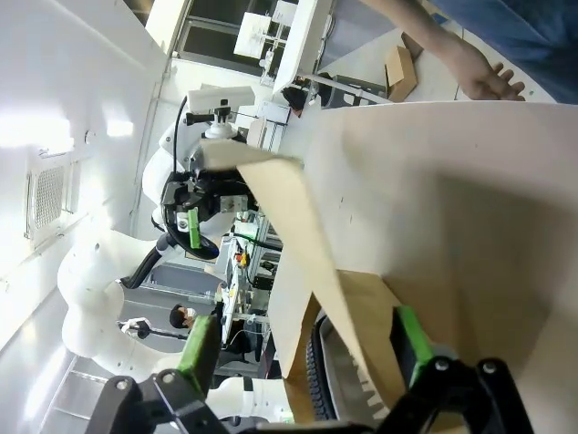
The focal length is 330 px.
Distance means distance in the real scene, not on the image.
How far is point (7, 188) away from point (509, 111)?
2.651 metres

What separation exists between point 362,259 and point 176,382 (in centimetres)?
40.4

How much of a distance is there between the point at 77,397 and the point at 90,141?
2896 mm

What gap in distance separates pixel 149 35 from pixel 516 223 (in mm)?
4828

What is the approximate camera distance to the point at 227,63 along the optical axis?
532.7cm

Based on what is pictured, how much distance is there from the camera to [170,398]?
0.287ft

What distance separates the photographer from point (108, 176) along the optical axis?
388.4cm

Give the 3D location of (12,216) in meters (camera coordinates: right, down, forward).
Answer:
(-2.062, -0.017, 1.829)

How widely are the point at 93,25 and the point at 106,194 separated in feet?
7.654

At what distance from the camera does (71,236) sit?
2997 mm

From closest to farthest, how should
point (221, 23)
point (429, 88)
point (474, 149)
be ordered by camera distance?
point (474, 149), point (429, 88), point (221, 23)

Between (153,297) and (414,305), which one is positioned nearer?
(414,305)

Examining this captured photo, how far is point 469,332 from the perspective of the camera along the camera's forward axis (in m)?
0.244

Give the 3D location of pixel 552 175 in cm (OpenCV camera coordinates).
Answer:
(19.7, -3.2, 18.8)

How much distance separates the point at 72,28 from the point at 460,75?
2908 millimetres

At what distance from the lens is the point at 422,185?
36.0cm

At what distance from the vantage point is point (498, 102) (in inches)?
9.96

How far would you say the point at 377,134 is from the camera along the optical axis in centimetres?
49.5

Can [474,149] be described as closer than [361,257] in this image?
Yes

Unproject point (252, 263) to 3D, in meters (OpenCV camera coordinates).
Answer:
(-0.235, 0.299, 2.122)

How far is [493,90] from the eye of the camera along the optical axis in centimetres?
37.2

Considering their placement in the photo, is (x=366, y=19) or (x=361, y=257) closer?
(x=361, y=257)

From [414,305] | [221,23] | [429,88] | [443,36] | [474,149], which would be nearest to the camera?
[474,149]
